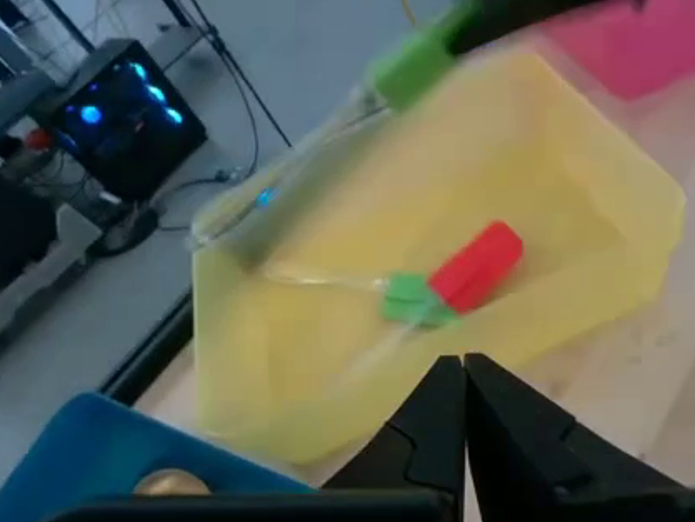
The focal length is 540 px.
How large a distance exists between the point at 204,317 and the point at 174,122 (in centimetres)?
241.2

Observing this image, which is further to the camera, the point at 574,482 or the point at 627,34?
the point at 627,34

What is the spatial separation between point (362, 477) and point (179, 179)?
2567 millimetres

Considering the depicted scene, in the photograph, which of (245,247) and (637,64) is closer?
(637,64)

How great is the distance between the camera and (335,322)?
0.359 meters

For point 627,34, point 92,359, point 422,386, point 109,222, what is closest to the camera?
point 422,386

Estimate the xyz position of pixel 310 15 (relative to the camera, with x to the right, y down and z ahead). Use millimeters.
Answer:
(-191, -1337, 3022)

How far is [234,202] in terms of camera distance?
398mm

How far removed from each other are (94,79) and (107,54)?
148 millimetres

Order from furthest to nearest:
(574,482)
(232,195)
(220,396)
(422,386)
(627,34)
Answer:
(232,195) → (627,34) → (220,396) → (422,386) → (574,482)

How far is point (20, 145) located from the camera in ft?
8.640

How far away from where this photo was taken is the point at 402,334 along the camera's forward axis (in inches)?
12.93

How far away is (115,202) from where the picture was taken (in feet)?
8.124

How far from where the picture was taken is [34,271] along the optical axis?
218.4cm

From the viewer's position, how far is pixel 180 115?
2.549 m

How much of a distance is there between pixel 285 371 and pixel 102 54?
2.430m

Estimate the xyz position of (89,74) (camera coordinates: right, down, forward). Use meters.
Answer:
(-1.024, -0.745, 2.295)

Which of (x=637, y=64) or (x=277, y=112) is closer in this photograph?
(x=637, y=64)

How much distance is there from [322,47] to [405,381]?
2694mm

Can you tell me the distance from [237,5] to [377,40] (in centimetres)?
143.7

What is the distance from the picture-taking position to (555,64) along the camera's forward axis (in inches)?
17.01

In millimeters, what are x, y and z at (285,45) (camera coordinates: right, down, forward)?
(-313, -1122, 2903)

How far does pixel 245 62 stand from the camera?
298.4cm
